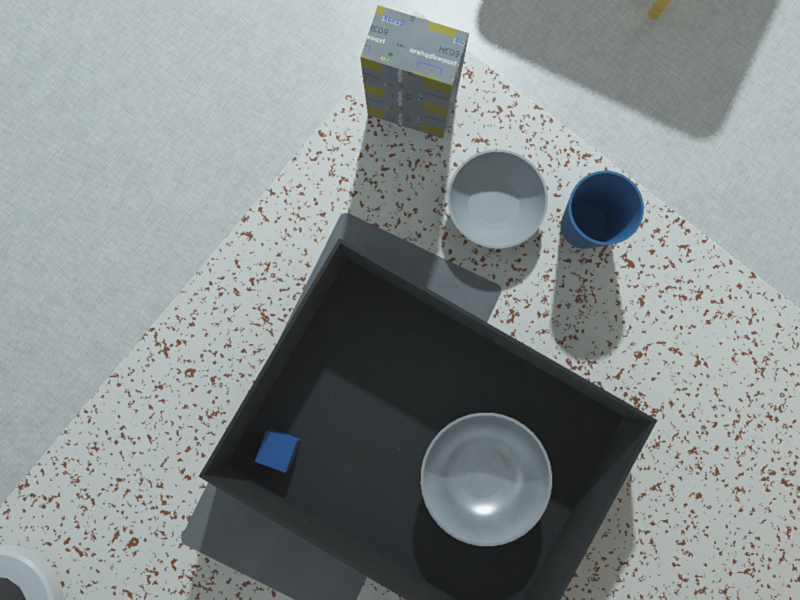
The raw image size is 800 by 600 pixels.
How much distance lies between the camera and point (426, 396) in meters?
0.999

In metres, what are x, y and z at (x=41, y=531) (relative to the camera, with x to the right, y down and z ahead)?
(-0.436, 0.281, 0.988)

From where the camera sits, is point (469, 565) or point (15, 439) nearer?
point (469, 565)

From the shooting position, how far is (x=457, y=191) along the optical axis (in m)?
1.004

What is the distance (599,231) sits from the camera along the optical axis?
101.7 cm

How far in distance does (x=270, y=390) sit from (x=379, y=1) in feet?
3.401

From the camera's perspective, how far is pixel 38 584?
3.111ft

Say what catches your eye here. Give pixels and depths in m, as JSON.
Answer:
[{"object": "box", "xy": [412, 70], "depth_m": 0.846}]

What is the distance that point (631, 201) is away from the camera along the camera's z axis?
935mm

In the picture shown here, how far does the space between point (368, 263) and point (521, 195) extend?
22.3 centimetres

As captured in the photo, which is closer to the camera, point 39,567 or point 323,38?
point 39,567

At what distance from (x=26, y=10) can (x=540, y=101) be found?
109.8 cm

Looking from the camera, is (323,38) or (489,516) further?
(323,38)

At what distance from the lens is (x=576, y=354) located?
39.64 inches

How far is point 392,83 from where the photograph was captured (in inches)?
35.16

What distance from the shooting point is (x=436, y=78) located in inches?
33.27

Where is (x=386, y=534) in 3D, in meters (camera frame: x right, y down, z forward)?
(-0.016, 0.284, 0.984)

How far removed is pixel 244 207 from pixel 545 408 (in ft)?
2.958
